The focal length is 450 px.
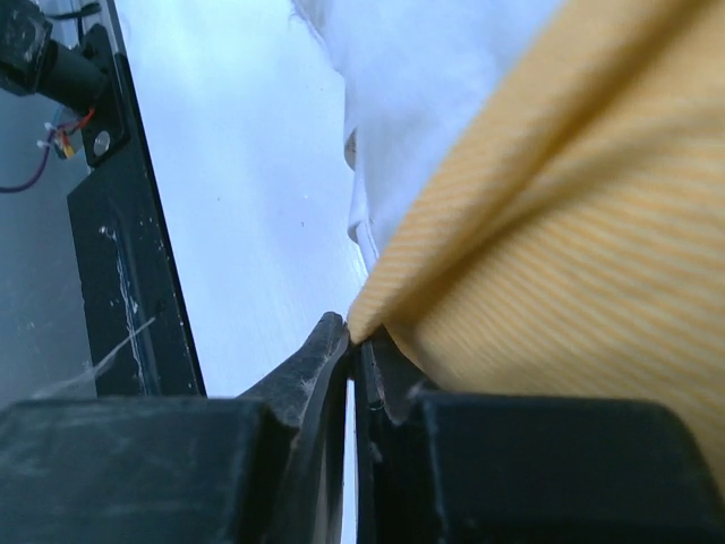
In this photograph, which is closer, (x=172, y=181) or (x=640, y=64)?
(x=640, y=64)

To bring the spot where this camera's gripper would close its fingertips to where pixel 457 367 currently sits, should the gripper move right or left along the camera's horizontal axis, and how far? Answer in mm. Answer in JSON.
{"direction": "right", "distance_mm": 33}

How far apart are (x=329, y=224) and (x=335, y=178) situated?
38mm

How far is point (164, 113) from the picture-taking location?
0.475 metres

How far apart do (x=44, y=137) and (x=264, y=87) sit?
0.381 m

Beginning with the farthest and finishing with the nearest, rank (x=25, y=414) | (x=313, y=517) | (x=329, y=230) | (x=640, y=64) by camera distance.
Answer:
(x=329, y=230)
(x=640, y=64)
(x=313, y=517)
(x=25, y=414)

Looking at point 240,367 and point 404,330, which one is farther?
point 240,367

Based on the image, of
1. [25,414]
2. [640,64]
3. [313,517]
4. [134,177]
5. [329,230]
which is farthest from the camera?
[134,177]

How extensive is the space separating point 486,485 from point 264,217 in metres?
0.370

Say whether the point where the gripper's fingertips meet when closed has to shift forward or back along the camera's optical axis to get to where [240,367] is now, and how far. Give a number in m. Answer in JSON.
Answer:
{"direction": "forward", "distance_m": 0.220}

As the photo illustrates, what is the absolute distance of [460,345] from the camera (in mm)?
137

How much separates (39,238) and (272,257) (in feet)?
1.240

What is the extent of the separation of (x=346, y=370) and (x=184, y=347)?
0.340m

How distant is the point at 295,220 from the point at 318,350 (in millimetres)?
270

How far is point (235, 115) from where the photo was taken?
0.422 m

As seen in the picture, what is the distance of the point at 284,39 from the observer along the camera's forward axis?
40.7cm

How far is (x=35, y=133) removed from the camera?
60.5 cm

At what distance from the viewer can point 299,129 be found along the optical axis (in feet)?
1.249

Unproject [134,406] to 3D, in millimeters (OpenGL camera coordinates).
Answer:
(-17, -11, -34)

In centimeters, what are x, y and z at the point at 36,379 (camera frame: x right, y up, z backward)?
(-37.0, -12.7, -50.4)

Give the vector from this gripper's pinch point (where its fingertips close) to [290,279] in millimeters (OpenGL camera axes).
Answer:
(-53, 10, -210)

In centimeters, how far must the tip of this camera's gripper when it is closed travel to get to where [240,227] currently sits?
27.3

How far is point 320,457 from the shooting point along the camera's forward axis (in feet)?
0.157

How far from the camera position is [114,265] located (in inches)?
18.56

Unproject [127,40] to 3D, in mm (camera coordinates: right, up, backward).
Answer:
(-283, 278, -537)

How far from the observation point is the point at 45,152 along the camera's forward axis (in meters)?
0.579

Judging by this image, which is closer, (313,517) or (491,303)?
(313,517)
